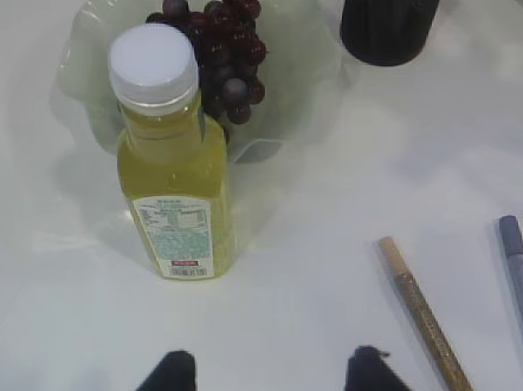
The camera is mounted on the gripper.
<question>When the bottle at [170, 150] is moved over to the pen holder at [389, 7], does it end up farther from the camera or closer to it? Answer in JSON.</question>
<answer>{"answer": "farther"}</answer>
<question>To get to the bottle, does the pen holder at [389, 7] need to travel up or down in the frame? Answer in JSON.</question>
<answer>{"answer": "down"}</answer>
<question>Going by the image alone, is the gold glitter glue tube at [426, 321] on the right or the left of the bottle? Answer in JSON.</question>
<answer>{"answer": "right"}</answer>
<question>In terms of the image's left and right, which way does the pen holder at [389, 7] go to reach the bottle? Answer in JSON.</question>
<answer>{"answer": "left"}</answer>
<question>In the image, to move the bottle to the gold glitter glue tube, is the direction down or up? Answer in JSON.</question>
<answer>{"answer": "down"}</answer>
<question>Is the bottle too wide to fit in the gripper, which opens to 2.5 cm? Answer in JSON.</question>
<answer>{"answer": true}</answer>
